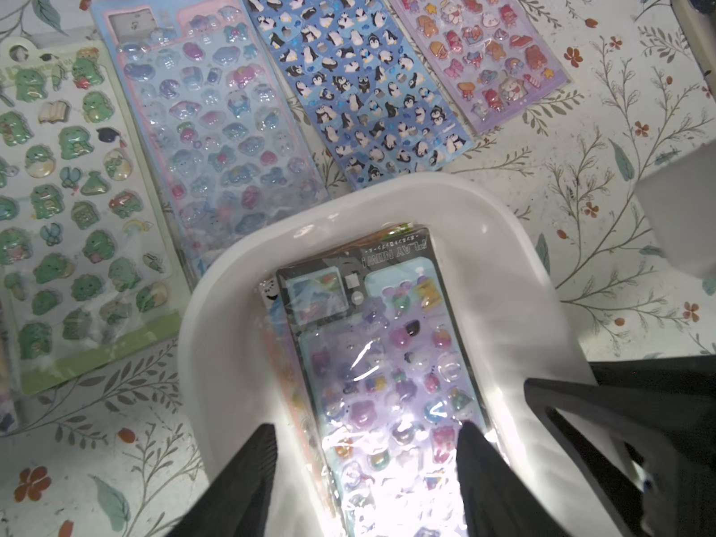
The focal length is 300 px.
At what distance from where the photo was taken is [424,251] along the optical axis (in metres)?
0.160

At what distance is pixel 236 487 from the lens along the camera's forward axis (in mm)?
70

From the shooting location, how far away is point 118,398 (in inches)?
6.76

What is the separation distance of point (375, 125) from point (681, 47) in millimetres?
289

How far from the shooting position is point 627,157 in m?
0.234

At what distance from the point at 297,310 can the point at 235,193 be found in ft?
0.303

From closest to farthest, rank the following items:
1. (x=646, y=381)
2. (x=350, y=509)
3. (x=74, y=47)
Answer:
(x=646, y=381), (x=350, y=509), (x=74, y=47)

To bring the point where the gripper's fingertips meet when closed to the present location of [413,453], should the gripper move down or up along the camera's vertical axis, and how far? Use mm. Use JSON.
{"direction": "down", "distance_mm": 37}

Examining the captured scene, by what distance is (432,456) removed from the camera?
153mm

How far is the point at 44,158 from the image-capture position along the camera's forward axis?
0.185 metres

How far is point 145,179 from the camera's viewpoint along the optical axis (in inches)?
7.51

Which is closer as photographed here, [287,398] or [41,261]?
[287,398]

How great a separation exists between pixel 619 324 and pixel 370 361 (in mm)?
190

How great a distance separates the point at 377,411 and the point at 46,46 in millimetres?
293

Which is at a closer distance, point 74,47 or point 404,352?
point 404,352

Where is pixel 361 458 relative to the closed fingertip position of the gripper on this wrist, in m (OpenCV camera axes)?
(0.000, 0.038, 0.053)

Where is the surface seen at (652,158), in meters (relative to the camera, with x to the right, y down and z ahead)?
(0.237, -0.083, 0.236)

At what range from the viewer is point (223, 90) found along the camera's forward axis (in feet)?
0.675

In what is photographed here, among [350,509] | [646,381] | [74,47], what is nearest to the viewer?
[646,381]

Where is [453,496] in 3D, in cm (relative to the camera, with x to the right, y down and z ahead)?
(4.9, 10.9, 15.4)

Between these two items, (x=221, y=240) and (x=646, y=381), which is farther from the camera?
(x=221, y=240)

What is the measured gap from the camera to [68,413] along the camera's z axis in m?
0.168

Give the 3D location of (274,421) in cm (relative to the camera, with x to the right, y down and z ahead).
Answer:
(-4.3, 7.4, 15.7)

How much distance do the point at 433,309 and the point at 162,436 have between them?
16.5cm

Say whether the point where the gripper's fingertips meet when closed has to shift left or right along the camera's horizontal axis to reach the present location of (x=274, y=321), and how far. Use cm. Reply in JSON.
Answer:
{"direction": "left", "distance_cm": 4.5}

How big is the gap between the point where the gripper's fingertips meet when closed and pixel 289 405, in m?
0.074
